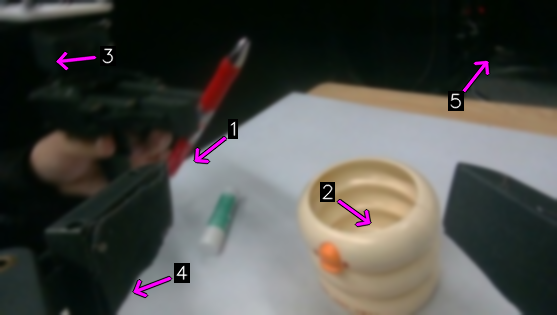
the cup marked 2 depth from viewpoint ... 27.6 centimeters
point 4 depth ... 32.5 centimeters
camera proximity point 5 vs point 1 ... point 1
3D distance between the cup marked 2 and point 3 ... 29.3 centimeters
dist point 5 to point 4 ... 218.4 centimeters
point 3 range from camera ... 21.1 centimeters
